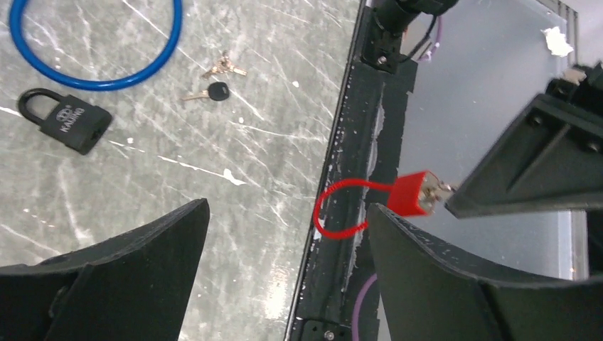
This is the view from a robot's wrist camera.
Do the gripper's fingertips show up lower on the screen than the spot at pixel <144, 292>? no
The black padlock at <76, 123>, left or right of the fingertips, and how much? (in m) left 0.25
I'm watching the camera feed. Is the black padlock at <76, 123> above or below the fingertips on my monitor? above
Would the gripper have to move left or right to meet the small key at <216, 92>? left
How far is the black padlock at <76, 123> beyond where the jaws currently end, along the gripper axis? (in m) 0.17
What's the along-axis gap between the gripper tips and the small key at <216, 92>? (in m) 0.27
